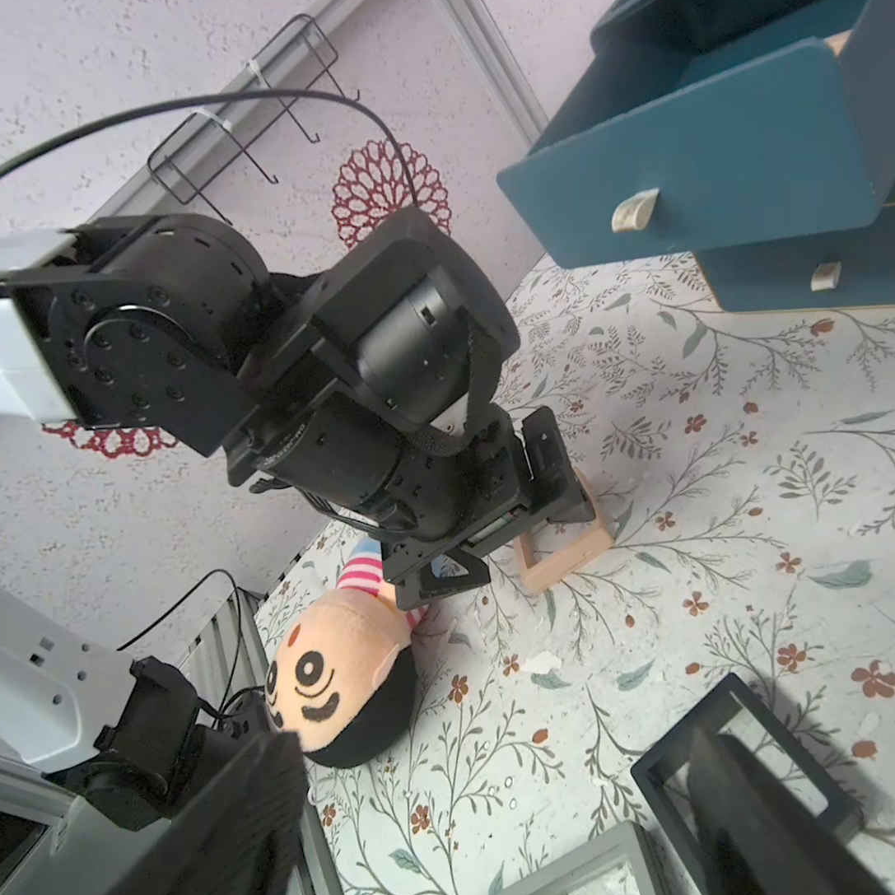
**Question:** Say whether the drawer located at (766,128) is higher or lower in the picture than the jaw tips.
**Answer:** higher

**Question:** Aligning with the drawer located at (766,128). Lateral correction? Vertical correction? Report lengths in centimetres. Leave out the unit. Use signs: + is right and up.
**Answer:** +9.7, +9.7

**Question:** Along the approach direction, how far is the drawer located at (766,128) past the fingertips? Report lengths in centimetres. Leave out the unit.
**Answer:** 16.8

